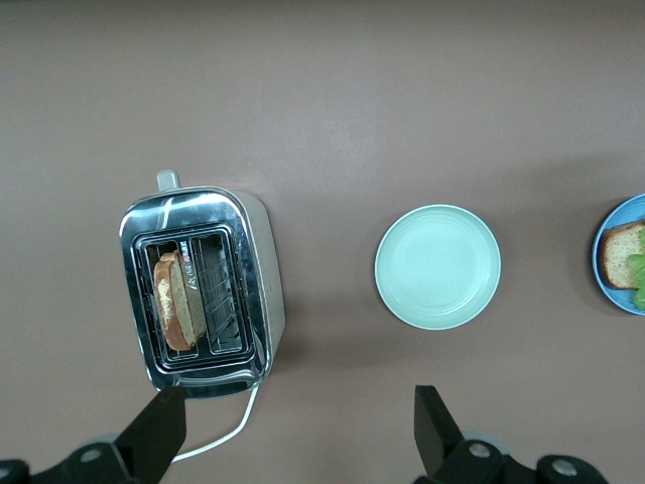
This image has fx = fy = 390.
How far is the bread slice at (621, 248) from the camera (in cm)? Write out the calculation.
Actual span ≈ 10.1 cm
Opposite edges: (621, 225), (621, 288)
Span in pixels = 288 - 225 = 63 px
Distance from the camera = focal length · actual span / span in pixels = 390 · 10.1 / 63 = 62.5 cm
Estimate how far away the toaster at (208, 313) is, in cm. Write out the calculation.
Actual span ≈ 24.5 cm
Opposite edges: (188, 188), (222, 395)
Span in pixels = √((222 - 188)² + (395 - 188)²) = 210 px
Distance from the camera = focal length · actual span / span in pixels = 390 · 24.5 / 210 = 45.5 cm
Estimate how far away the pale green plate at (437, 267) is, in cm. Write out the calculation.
Actual span ≈ 19.7 cm
Opposite edges: (375, 267), (500, 267)
Span in pixels = 500 - 375 = 125 px
Distance from the camera = focal length · actual span / span in pixels = 390 · 19.7 / 125 = 61.5 cm
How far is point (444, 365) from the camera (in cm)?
64.9
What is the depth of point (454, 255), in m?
0.622
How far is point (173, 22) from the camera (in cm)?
58.9
